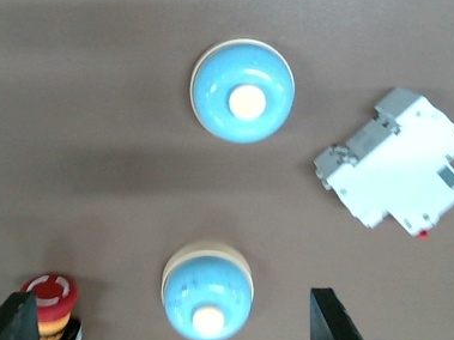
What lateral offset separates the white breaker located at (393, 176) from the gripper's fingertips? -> The lateral shift required before the jaws line up with the white breaker located at (393, 176) is 123 mm right.
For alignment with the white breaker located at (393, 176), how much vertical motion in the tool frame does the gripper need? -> From the hand camera's perspective, the white breaker located at (393, 176) is offset from the gripper centerline by 19 mm up.
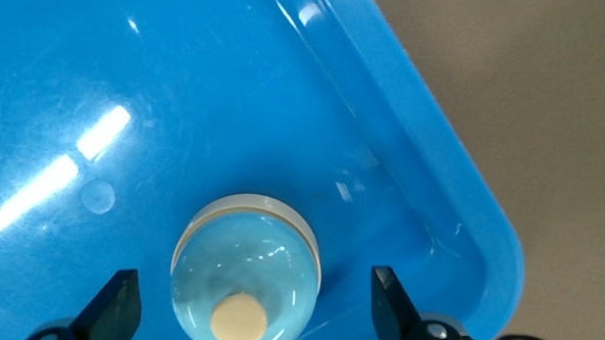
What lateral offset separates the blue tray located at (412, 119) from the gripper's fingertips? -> The lateral shift required before the jaws line up with the blue tray located at (412, 119) is 57 mm right.
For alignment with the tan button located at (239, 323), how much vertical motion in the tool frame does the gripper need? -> From the hand camera's perspective, the tan button located at (239, 323) is offset from the gripper centerline by 7 mm down.
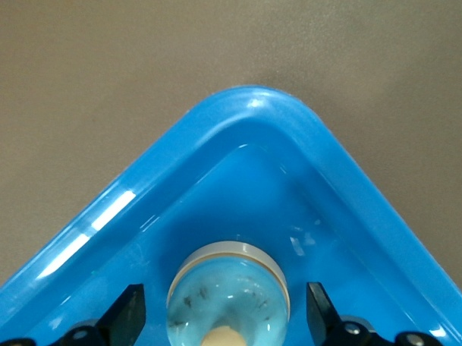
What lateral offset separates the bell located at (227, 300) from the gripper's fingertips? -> The lateral shift required before the jaws line up with the bell located at (227, 300) is 3 mm right.
